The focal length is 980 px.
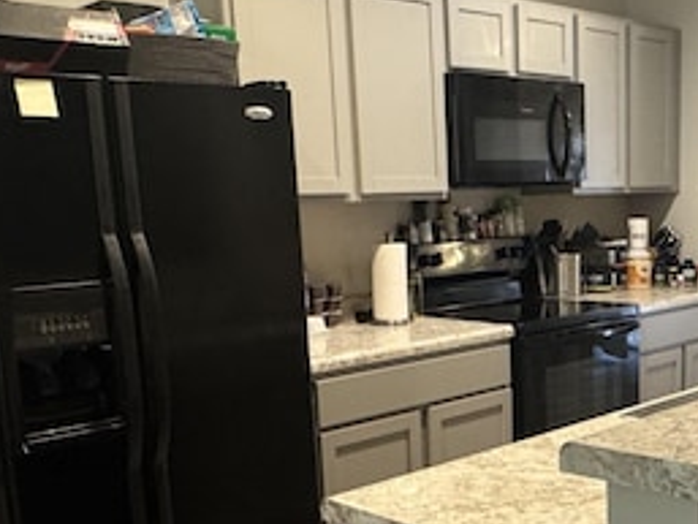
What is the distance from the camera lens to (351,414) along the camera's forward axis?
297cm

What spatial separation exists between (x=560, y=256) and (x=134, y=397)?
8.14ft

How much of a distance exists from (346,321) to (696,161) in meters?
2.02

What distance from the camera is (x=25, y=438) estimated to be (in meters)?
2.30

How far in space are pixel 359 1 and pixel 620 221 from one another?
201 centimetres

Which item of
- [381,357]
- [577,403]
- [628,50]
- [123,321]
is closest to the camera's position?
[123,321]

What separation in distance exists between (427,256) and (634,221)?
1.23 m

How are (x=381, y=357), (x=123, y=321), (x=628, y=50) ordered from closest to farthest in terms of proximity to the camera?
1. (x=123, y=321)
2. (x=381, y=357)
3. (x=628, y=50)

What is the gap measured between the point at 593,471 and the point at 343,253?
2.88 metres

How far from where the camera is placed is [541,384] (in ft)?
11.7

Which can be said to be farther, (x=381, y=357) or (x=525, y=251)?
(x=525, y=251)

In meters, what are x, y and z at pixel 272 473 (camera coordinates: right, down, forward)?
(-0.20, 0.58, 2.68)

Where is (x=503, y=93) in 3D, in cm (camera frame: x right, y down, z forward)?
(61, -65, 388)

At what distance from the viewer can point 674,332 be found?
4.13 meters

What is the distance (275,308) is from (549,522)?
1.45 m

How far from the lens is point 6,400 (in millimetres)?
2287

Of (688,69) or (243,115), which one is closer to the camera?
(243,115)

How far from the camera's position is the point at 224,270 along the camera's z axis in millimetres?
2577

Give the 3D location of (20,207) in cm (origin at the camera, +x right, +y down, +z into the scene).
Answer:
(-70, -10, 229)

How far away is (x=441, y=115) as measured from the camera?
3.73 meters

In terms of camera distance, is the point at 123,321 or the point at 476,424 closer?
the point at 123,321

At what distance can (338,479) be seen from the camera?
2.94 metres

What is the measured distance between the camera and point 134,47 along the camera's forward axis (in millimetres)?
2519
